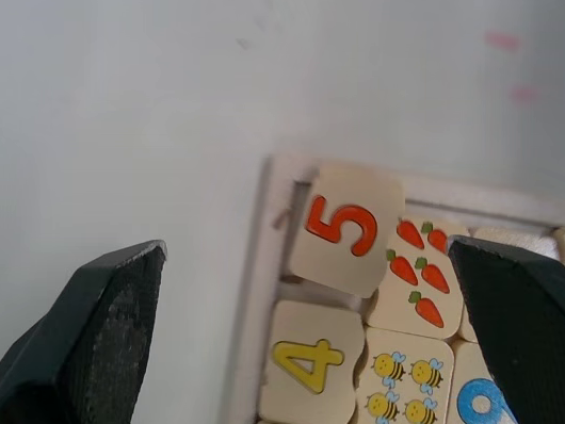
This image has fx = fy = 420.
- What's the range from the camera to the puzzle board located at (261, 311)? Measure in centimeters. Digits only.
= 13.0
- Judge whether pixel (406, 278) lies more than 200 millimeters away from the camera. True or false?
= false
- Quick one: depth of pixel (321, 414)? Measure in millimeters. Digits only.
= 125
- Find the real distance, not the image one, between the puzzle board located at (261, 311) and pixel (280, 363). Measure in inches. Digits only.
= 0.6
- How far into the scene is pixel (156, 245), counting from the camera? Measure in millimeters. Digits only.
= 94
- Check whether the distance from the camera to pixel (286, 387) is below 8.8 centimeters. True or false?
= false
